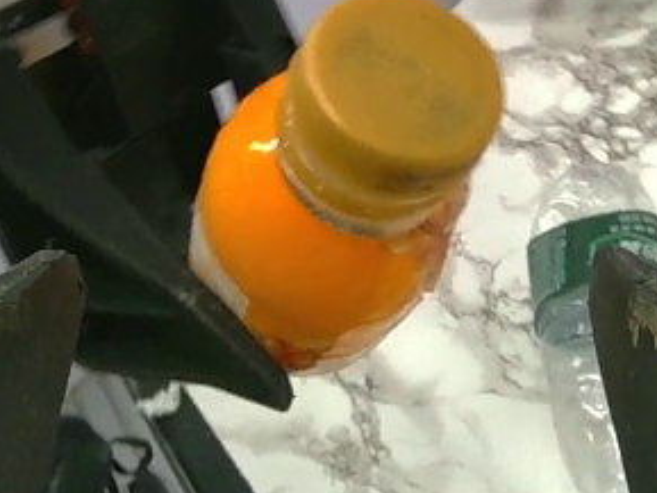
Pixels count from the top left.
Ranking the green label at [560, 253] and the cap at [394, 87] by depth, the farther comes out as the green label.
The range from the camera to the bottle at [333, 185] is 6 inches.
